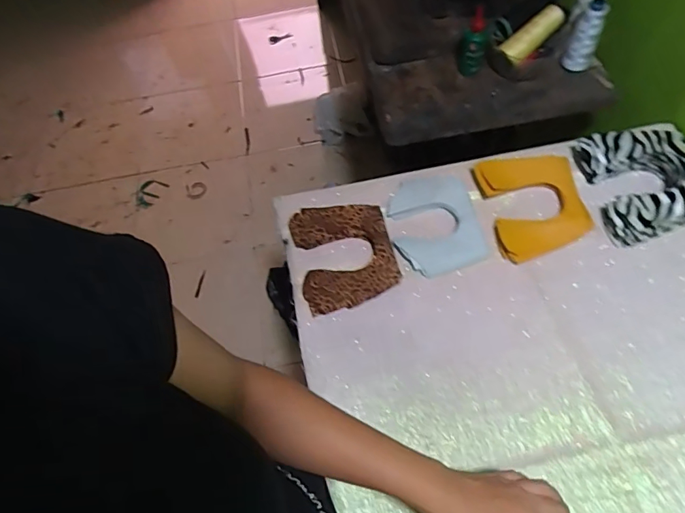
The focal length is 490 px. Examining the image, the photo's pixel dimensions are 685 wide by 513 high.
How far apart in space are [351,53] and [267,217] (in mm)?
869

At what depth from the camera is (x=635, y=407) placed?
1.836ft

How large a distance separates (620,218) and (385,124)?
377 mm

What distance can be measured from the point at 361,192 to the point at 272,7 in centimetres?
204.9

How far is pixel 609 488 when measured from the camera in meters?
0.524

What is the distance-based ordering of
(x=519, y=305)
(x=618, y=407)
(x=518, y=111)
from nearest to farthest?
(x=618, y=407), (x=519, y=305), (x=518, y=111)

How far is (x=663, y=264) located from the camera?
0.641m

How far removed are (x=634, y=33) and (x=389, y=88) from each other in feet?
1.320

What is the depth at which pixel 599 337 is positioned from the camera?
0.609m

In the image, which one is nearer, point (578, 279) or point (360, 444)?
point (360, 444)

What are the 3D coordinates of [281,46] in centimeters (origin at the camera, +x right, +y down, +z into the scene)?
(-27.2, -93.8, 216.6)

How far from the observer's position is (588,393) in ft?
1.891

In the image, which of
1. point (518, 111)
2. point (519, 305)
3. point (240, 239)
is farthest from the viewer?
point (240, 239)

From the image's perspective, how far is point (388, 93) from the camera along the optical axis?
840 mm

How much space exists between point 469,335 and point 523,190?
232 millimetres

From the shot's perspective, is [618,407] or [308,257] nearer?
[618,407]

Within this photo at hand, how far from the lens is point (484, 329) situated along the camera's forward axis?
0.632 metres

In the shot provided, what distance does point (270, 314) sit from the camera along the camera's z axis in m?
1.468

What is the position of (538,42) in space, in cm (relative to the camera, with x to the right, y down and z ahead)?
(32.8, -35.9, 81.6)

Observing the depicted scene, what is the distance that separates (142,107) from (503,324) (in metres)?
1.912

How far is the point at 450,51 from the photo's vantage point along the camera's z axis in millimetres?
864

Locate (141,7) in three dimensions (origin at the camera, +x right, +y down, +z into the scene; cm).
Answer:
(-90.2, -111.9, 218.4)

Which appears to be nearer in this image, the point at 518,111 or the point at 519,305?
the point at 519,305
